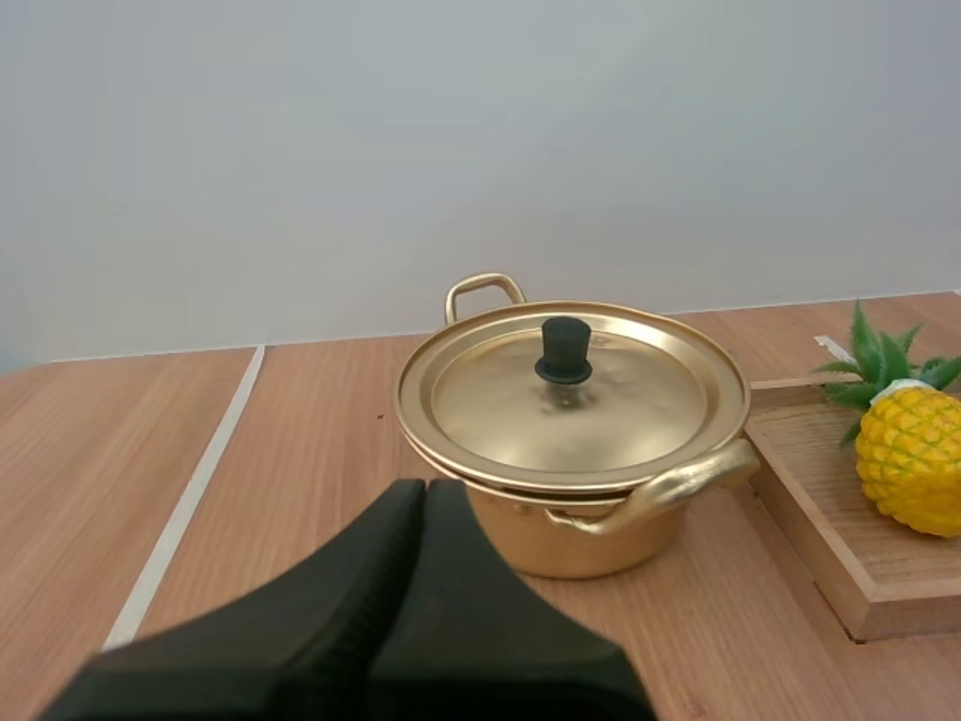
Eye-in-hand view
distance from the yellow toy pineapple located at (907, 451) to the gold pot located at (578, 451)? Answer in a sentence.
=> From the yellow toy pineapple to the gold pot it is 14.8 cm.
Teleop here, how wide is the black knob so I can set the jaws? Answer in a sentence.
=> A gripper closing on the black knob needs an opening of about 2.1 cm.
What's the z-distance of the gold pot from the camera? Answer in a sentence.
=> Relative to the camera, the gold pot sits at a depth of 24.2 cm.
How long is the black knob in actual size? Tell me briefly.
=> Physically, the black knob is about 3.2 cm in length.
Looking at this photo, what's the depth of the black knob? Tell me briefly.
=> The camera depth at the black knob is 27.3 cm.
